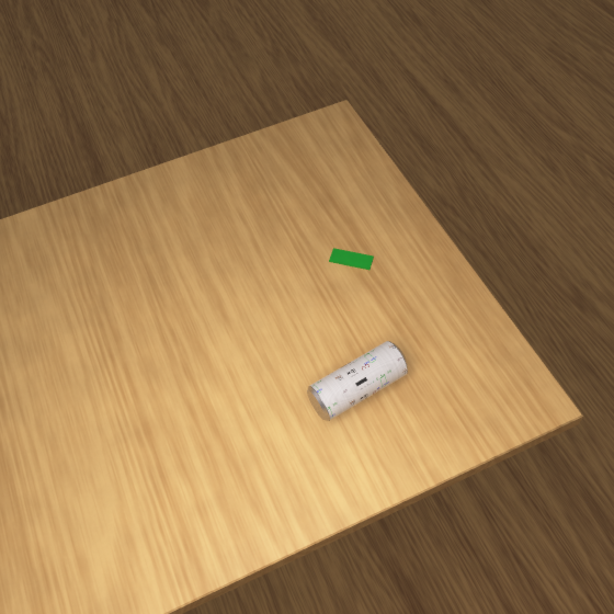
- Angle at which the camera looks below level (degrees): 56
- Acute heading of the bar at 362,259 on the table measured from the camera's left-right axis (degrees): 16
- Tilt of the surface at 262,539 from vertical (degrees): 90
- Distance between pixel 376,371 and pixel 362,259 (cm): 22.7
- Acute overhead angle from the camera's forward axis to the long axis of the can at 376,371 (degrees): 62
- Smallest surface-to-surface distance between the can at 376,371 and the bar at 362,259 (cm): 15.0
